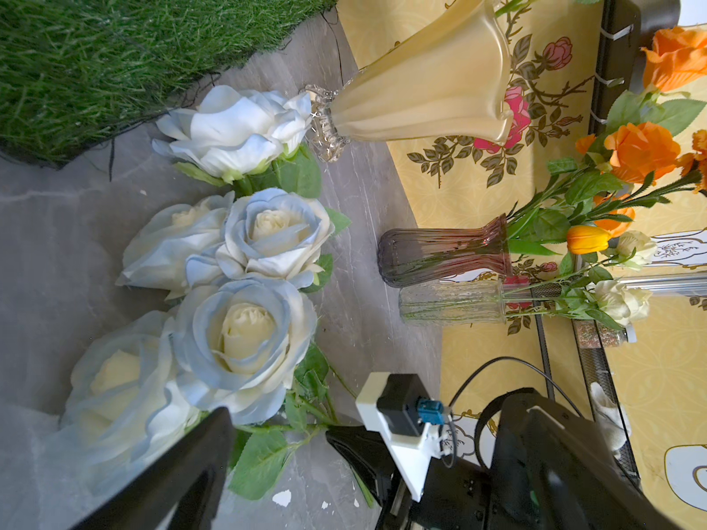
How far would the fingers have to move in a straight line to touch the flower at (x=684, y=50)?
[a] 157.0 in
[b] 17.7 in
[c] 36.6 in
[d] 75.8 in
b
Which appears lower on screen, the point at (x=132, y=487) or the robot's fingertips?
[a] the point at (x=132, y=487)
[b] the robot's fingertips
a
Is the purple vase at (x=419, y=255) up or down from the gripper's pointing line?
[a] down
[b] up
a
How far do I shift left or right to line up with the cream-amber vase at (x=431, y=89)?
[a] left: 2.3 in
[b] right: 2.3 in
b
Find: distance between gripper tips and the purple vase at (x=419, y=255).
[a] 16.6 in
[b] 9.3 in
a
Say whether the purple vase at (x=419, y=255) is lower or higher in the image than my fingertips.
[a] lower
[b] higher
b
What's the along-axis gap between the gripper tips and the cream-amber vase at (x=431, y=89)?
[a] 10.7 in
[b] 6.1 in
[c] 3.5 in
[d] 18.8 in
a
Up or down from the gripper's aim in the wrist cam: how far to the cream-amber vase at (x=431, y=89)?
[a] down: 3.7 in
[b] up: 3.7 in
b
